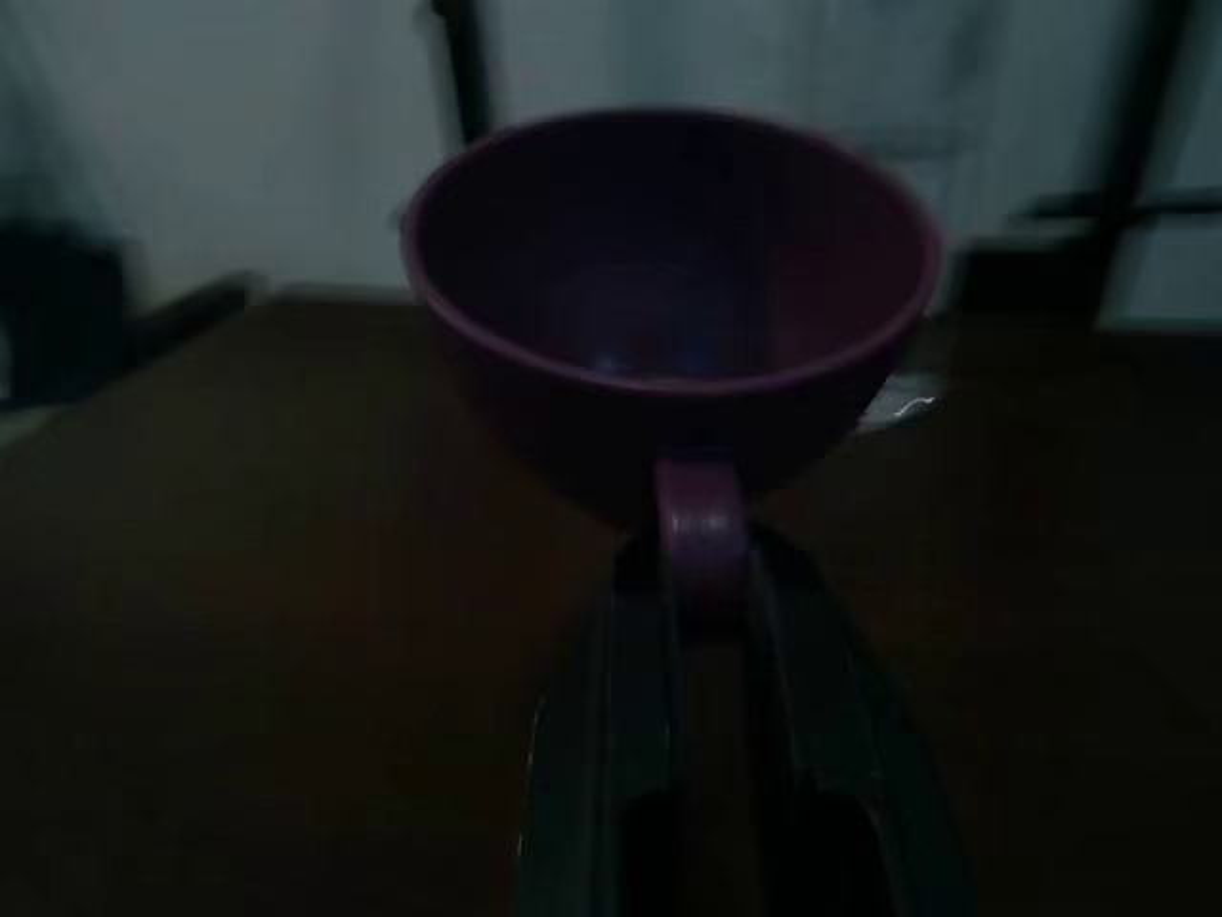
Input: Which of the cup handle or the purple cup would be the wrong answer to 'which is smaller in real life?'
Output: The purple cup.
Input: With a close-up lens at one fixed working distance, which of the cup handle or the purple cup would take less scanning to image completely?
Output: The cup handle.
